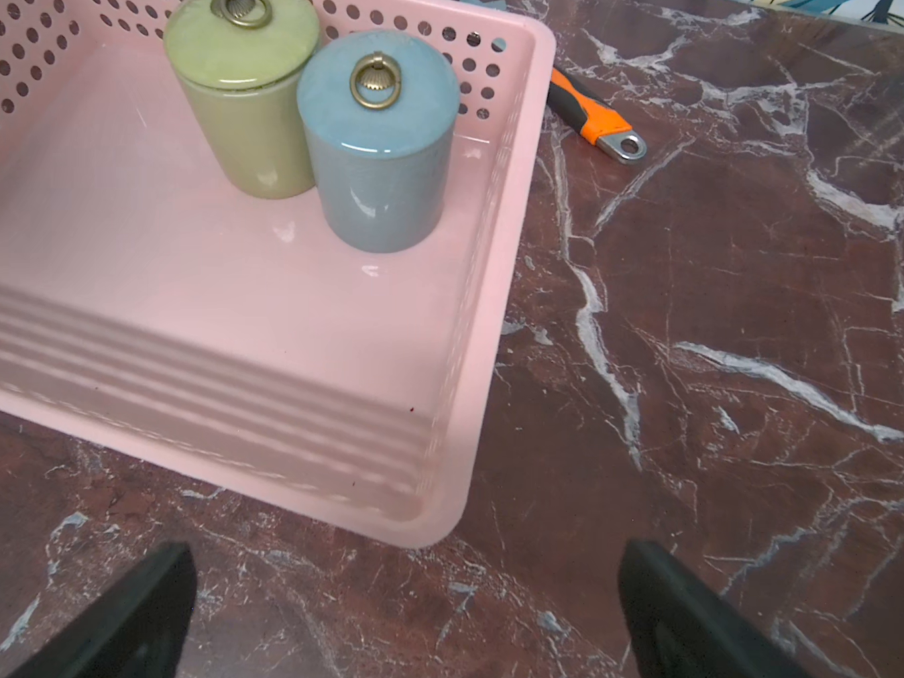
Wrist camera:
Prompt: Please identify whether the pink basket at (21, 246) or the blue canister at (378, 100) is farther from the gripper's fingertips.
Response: The pink basket.

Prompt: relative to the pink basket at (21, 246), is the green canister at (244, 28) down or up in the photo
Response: Up.

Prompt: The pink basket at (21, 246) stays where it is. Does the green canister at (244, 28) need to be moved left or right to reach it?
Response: Left.

